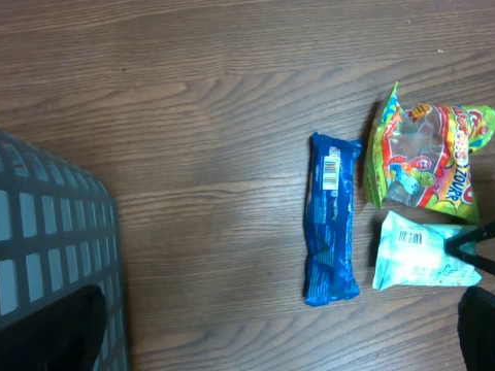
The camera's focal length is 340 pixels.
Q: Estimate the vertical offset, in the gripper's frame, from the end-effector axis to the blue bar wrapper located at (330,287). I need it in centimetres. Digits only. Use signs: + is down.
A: 18.0
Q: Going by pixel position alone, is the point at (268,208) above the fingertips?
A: Yes.
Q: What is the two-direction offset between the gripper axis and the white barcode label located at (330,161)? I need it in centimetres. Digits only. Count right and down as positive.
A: [5.7, 6.3]
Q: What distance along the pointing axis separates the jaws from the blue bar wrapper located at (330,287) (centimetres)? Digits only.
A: 20.1
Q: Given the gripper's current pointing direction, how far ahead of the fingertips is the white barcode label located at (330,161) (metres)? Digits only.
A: 0.267
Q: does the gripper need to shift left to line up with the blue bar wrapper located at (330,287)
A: No.
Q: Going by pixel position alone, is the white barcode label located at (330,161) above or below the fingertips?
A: Above.
